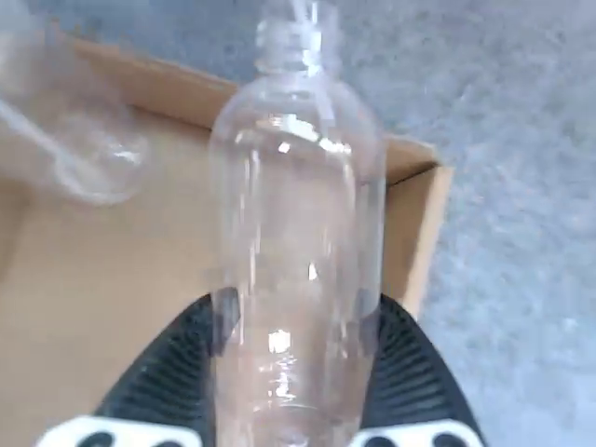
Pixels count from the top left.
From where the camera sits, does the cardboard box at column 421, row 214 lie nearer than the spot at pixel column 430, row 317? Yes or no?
Yes
